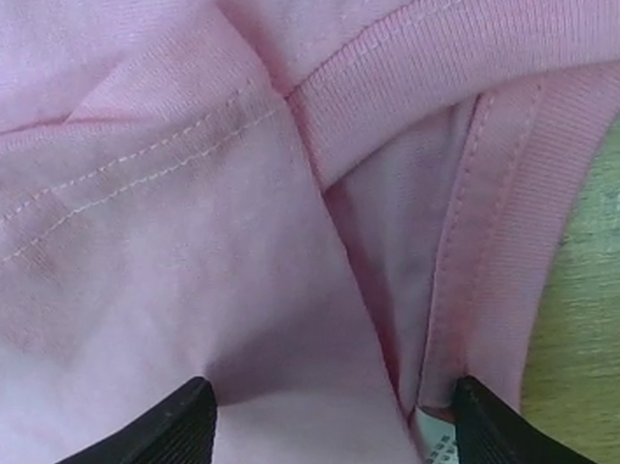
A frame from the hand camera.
To line up with the small white care tag, the gripper must shift right.
The approach depth from the fingertips to the pink cloth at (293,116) is about 1.0in.
Measured sideways from the fingers, the position of the pink cloth is 0.2in left.
